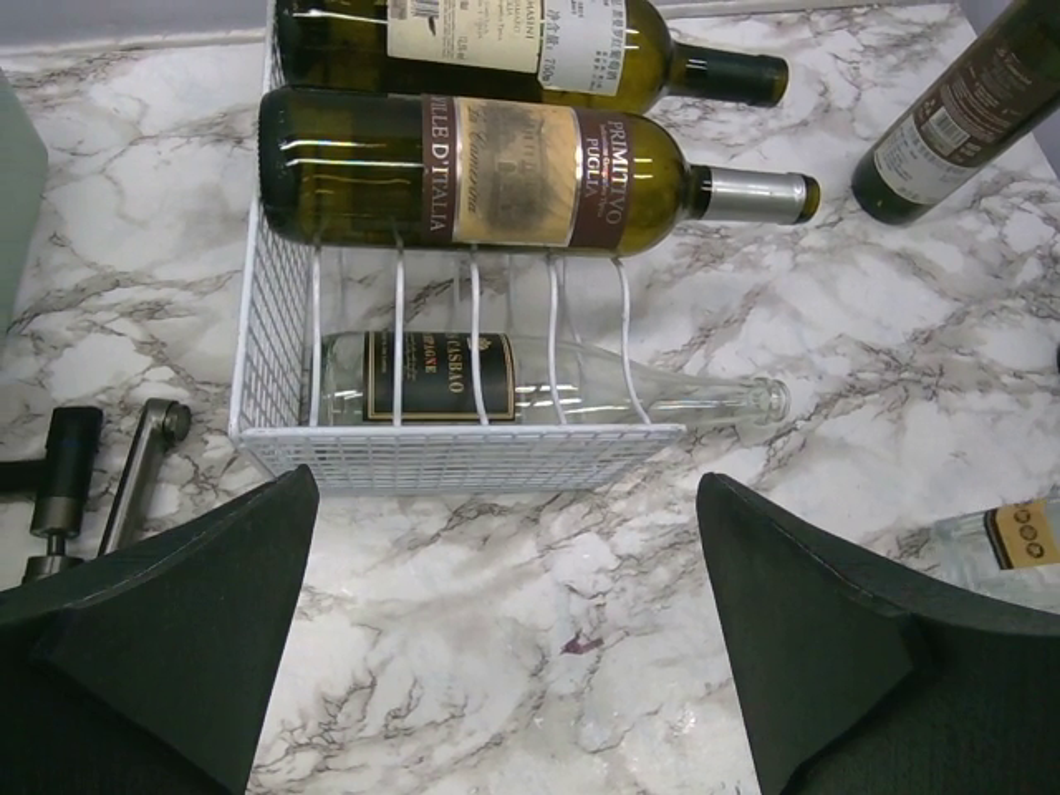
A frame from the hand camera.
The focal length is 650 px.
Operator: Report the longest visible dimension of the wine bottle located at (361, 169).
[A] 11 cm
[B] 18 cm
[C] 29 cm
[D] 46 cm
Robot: [C] 29 cm
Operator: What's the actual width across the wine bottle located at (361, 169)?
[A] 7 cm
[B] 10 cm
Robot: [A] 7 cm
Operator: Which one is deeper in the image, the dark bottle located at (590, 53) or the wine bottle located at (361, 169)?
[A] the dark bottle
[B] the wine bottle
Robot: [A] the dark bottle
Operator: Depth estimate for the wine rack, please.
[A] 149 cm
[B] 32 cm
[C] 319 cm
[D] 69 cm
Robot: [B] 32 cm
